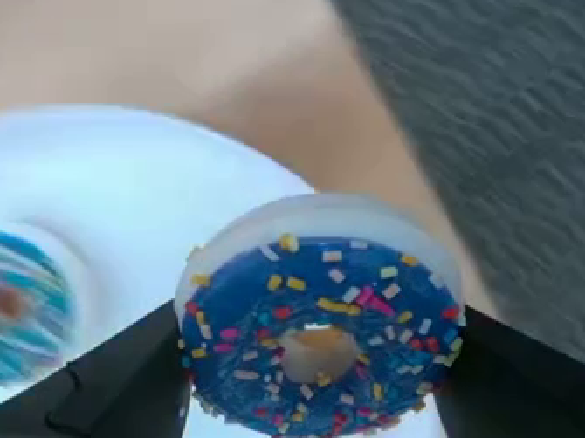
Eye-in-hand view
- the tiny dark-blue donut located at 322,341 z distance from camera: 90 millimeters
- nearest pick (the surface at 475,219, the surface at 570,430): The surface at 570,430
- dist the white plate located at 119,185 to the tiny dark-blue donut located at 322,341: 82 millimeters
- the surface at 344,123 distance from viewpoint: 161 millimeters
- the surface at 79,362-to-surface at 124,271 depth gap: 78 millimeters
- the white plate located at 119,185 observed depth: 148 millimeters
